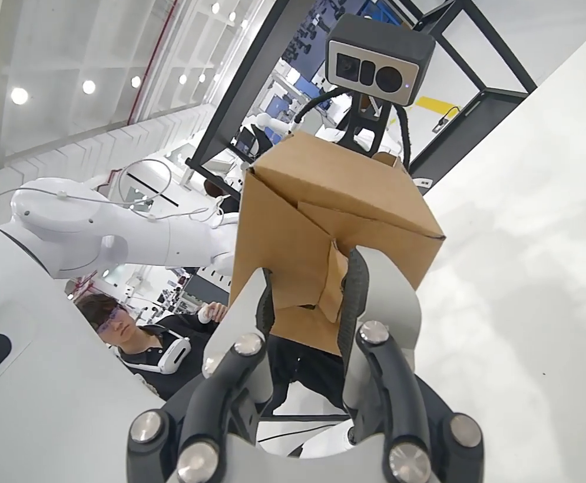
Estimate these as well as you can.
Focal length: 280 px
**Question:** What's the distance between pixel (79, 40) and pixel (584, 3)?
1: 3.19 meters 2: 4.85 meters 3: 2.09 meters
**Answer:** 2

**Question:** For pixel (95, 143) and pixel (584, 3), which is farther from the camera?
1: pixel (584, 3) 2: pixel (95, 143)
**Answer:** 2

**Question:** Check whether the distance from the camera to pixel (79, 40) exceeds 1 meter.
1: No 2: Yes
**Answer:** 2

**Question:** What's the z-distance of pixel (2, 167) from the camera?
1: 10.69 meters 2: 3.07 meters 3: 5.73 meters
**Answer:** 2

